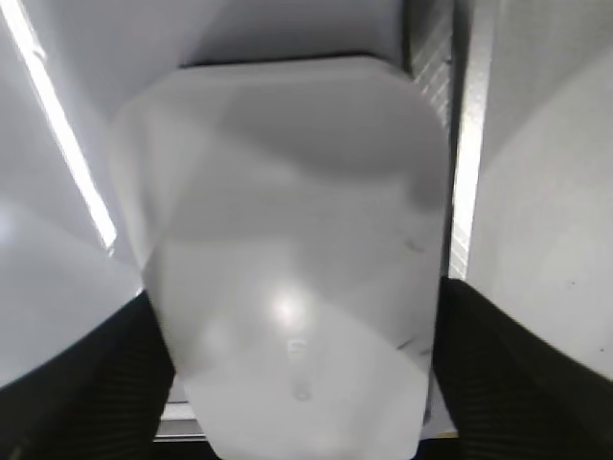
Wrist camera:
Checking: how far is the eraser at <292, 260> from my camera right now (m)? about 0.090 meters
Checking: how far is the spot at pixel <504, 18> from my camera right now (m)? about 0.099 meters
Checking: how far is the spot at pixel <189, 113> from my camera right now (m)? about 0.077 meters
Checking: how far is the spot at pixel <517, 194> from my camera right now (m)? about 0.127 meters
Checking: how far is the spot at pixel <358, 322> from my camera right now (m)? about 0.099 meters
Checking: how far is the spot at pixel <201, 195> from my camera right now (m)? about 0.084 meters
